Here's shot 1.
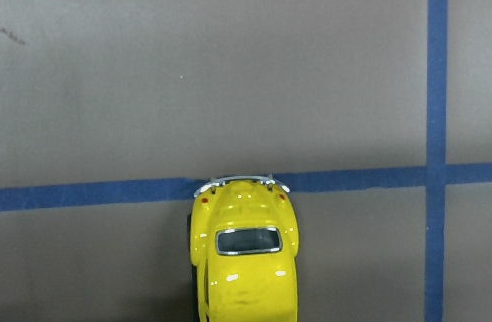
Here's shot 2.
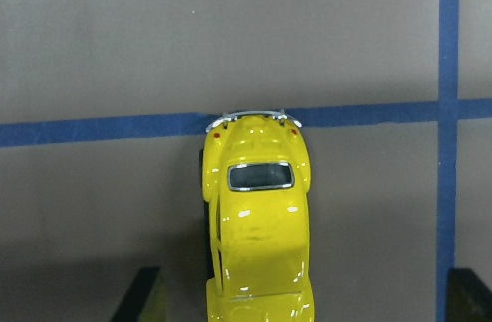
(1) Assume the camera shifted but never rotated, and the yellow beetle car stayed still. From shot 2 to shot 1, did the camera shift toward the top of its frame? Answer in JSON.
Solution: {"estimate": "yes"}
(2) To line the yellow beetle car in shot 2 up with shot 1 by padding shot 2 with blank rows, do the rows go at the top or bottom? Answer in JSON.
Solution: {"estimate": "top"}
